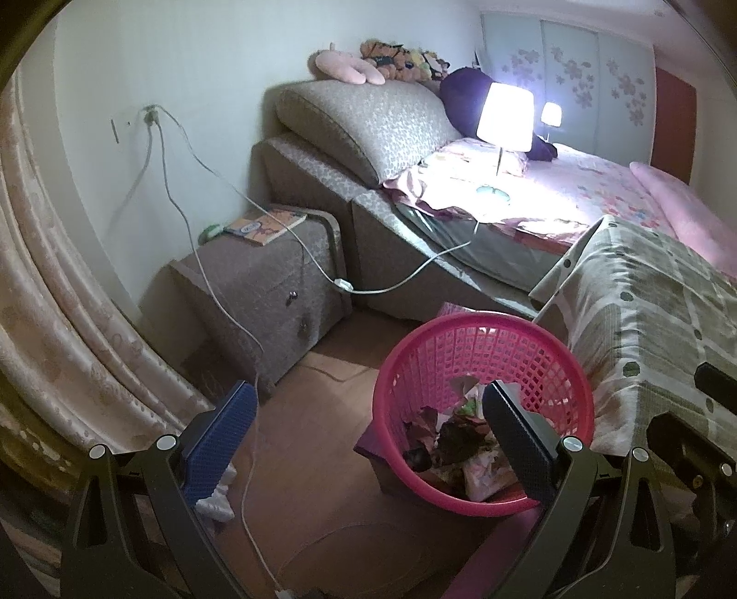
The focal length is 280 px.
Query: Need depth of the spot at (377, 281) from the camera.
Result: 94.9 centimetres
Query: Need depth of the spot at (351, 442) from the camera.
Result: 73.7 centimetres
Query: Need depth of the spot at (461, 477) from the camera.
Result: 25.0 centimetres
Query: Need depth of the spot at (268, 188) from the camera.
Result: 98.2 centimetres
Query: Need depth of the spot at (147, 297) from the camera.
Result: 71.6 centimetres
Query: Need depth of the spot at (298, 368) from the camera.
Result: 94.8 centimetres
